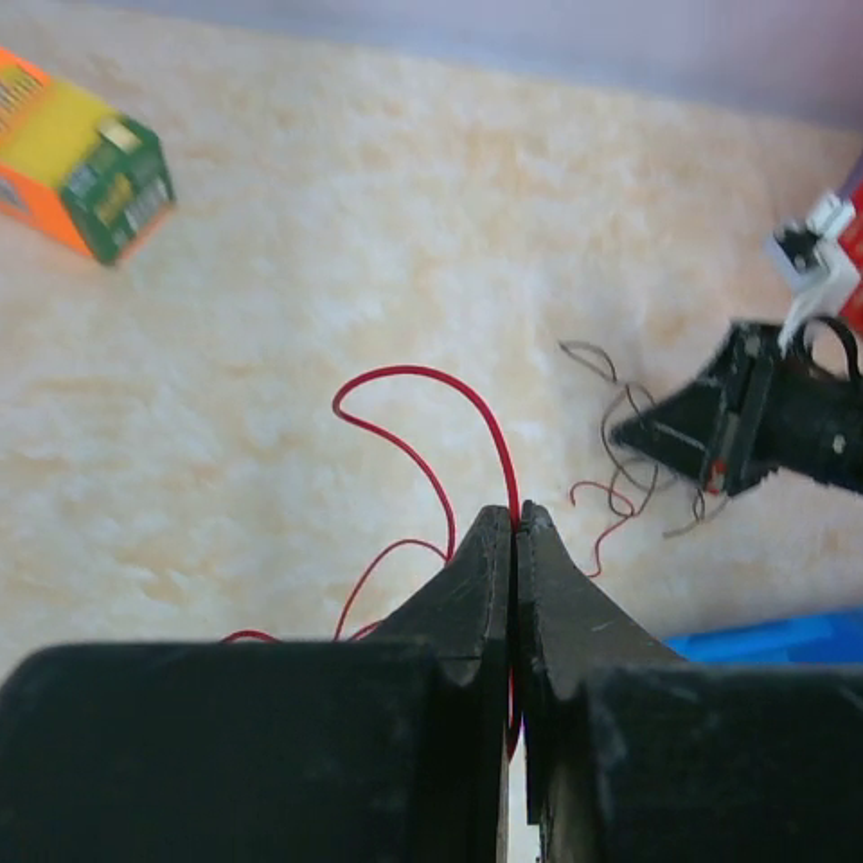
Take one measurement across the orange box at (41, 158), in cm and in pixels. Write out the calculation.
Physical span ~ 9.3 cm
Edge pixels: (11, 215), (79, 88)
Span in the image = sqrt((79 - 11)**2 + (215 - 88)**2) = 144 px
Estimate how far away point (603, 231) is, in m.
0.586
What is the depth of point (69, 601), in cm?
39.5
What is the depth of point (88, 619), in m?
0.394
